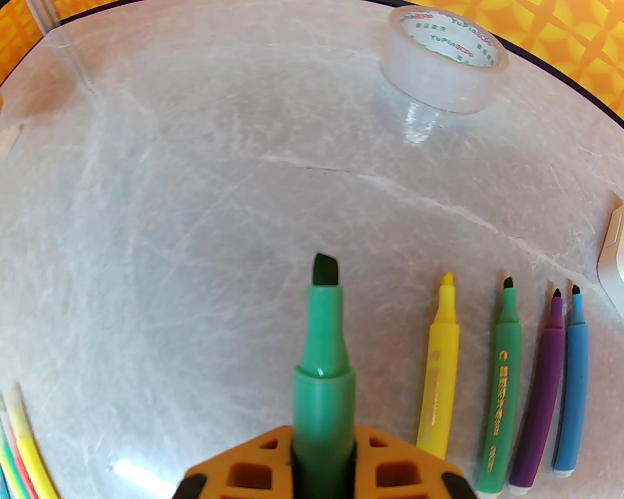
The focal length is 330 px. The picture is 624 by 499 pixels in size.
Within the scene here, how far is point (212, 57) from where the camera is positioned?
0.702ft

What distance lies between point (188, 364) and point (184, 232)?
0.232 feet

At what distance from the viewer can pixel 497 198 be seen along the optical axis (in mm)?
178

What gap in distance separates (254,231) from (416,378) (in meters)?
0.111

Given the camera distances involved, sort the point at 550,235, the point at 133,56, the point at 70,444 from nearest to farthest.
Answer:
the point at 70,444
the point at 550,235
the point at 133,56

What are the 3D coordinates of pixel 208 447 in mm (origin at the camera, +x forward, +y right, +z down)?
(137, -52, 89)

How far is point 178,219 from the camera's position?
0.171m

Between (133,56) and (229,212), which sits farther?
(133,56)

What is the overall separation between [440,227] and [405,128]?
2.80 inches

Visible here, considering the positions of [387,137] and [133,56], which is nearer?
[387,137]

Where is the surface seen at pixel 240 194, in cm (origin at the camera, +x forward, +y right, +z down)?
(17.5, -4.1, -4.1)

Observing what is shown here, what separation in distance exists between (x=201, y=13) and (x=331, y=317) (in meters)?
0.351

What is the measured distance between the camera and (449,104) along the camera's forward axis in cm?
18.8

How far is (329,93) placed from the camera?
7.84 inches

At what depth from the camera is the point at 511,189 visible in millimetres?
181

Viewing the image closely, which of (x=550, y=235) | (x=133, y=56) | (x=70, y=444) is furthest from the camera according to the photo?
(x=133, y=56)

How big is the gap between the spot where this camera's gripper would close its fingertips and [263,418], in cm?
6.3

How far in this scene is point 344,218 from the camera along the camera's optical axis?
0.564 feet

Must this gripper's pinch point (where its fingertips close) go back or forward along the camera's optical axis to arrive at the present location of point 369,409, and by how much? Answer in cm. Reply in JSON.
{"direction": "forward", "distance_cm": 5.4}

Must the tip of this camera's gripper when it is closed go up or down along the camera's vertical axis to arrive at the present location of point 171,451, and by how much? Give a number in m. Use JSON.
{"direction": "down", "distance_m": 0.045}

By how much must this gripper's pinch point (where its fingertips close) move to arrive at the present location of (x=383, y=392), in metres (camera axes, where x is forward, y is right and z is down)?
(0.057, 0.031, 0.011)

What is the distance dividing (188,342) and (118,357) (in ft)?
0.148

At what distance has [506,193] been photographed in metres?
0.180

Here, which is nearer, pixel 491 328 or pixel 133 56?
pixel 491 328

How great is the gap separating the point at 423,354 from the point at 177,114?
21.6 centimetres

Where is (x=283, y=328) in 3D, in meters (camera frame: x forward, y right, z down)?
(0.155, -0.014, 0.029)

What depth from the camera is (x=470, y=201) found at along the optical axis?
6.96 inches
